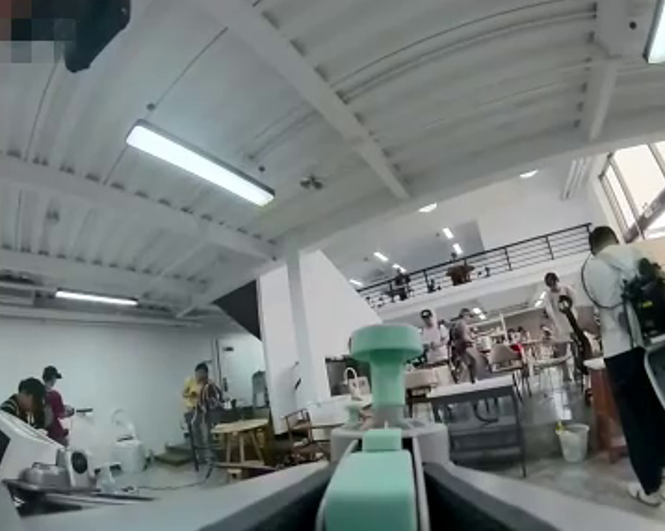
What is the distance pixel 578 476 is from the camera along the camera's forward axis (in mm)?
1104

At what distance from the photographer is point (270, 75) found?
1715 millimetres

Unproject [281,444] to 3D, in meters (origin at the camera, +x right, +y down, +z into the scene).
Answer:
(-0.703, 2.163, 3.013)

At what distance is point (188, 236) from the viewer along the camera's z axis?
334.1 centimetres

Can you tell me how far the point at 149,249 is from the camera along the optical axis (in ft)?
11.168

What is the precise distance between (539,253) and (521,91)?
3.644m

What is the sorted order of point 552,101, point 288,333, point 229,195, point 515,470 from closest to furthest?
point 515,470 → point 552,101 → point 229,195 → point 288,333

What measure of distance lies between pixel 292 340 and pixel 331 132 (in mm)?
2870

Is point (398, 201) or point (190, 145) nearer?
point (190, 145)

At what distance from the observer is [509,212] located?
4732 mm

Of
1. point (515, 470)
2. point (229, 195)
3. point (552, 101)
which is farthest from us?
point (229, 195)

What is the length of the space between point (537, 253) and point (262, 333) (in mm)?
4931

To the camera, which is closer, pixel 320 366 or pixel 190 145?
pixel 190 145

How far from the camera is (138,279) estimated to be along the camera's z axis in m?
3.874

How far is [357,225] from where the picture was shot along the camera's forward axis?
3.082 meters

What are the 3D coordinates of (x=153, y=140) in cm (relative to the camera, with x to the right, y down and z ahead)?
(-111.2, -80.2, 162.4)

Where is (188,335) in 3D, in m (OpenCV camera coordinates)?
(-2.834, 1.250, 5.165)

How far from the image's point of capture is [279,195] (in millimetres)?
2915

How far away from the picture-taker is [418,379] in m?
2.801

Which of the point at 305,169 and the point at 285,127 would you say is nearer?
the point at 285,127

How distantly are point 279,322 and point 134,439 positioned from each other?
11.035ft

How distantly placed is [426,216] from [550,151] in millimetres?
2687

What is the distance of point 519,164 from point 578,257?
3496 mm
